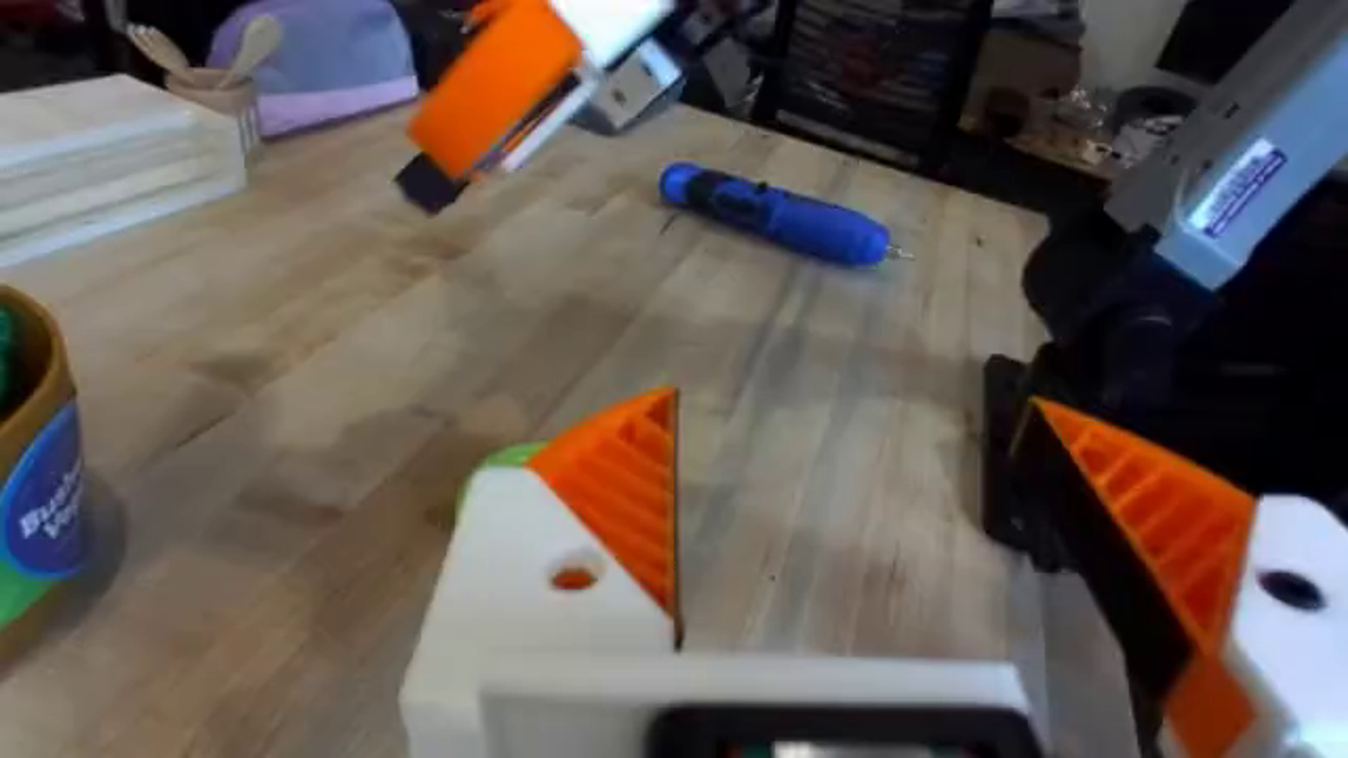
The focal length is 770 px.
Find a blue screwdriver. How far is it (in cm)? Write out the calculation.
Pixel: (780, 211)
Edges: (658, 180), (903, 256)
Size in the image = √((903 − 658)² + (256 − 180)²) = 257 px
True size ≈ 23.8 cm
Depth = focal length × true size ÷ size in the image = 770 × 23.8 ÷ 257 = 71.3 cm
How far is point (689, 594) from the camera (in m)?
0.357
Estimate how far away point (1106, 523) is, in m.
0.131
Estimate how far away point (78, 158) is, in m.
0.492
